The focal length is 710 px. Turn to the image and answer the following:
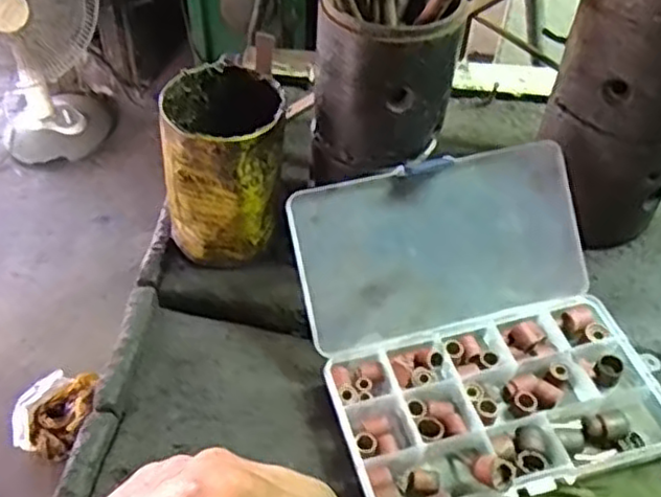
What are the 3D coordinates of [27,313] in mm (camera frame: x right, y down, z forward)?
(-637, 137, 1460)

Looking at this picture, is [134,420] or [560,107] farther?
[560,107]

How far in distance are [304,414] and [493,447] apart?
0.343ft

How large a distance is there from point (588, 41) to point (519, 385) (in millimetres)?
203

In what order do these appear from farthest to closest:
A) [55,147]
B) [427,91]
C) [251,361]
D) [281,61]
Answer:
[55,147] → [281,61] → [251,361] → [427,91]

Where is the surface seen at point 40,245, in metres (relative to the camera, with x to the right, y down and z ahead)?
(-0.730, -0.007, 1.741)

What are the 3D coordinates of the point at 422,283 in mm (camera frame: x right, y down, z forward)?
(55, 21, 440)

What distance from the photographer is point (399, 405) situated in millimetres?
401

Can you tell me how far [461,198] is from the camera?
0.443 m

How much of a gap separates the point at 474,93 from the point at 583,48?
0.603ft

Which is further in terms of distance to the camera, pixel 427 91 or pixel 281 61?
pixel 281 61

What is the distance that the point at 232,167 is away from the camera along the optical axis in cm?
41.3

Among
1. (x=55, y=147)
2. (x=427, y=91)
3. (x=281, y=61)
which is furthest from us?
(x=55, y=147)

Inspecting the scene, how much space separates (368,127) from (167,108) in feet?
0.414

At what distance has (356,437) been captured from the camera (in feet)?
1.281

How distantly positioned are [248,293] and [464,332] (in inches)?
5.48

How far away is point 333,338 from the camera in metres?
0.426

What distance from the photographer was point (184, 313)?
46.3 centimetres

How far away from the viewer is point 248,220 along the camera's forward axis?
44.8 centimetres

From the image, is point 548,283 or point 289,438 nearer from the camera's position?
point 289,438

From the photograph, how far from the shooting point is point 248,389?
0.424 metres

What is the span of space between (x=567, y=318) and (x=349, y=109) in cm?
18.4

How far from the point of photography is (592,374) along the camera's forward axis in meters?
0.426
